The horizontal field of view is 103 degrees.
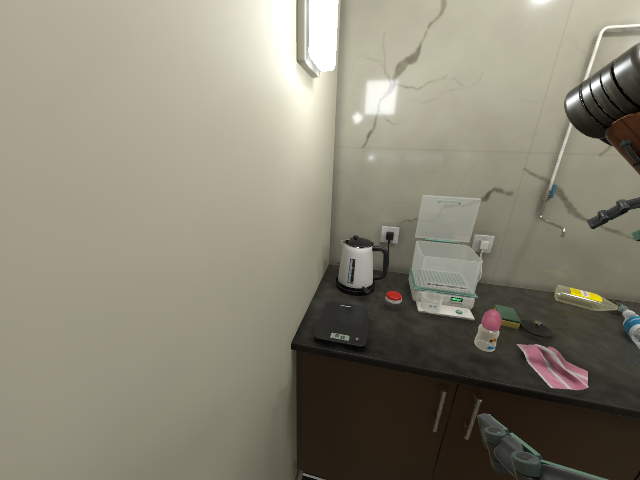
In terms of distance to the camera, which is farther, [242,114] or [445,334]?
[445,334]

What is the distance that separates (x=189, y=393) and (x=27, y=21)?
39.3 cm

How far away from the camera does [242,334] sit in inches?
18.89

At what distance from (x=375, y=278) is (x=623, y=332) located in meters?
0.886

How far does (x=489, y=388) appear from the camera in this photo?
27.64 inches

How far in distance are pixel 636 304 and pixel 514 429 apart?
2.890ft

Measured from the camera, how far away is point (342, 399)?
89.8 centimetres

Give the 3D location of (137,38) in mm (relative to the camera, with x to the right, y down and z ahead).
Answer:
(-162, -179, 225)

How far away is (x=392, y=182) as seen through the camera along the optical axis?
1.178m

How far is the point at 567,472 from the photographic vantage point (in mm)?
153

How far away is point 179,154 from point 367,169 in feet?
3.293

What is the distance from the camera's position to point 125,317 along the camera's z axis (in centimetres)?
24.2

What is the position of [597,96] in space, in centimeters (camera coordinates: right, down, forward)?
(42.3, -21.9, 38.7)

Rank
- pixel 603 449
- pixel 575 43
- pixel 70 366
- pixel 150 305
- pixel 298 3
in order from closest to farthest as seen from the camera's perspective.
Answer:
pixel 70 366
pixel 150 305
pixel 298 3
pixel 603 449
pixel 575 43

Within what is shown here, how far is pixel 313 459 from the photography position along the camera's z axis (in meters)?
1.041

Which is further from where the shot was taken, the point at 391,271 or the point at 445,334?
the point at 391,271

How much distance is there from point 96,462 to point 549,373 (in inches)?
39.80

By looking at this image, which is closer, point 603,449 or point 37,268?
point 37,268

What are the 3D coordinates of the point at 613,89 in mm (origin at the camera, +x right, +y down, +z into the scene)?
(428, -219, 369)

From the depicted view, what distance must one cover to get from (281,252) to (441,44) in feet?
3.361

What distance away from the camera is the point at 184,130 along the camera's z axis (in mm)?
289

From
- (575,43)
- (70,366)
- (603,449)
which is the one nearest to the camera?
(70,366)

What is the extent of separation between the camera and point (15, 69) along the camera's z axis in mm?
154
